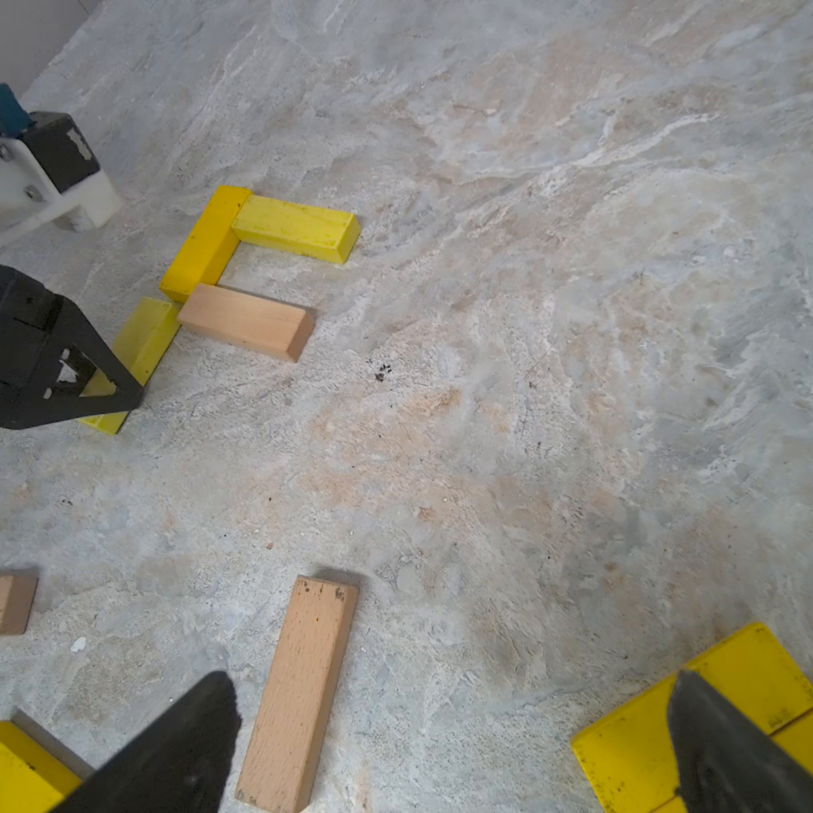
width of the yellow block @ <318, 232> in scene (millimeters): 32
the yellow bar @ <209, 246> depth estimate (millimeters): 322
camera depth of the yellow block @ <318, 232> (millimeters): 306
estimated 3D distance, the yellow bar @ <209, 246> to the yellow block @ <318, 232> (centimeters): 8.3
